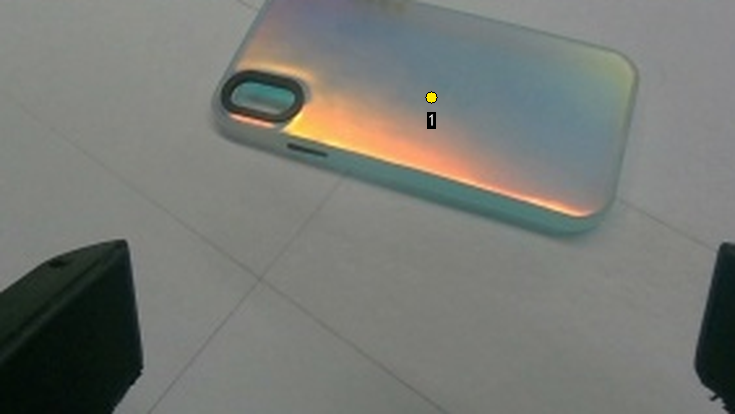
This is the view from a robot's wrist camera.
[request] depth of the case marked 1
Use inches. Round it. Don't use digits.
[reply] Eight inches.
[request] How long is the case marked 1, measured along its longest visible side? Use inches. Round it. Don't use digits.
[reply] Six inches.
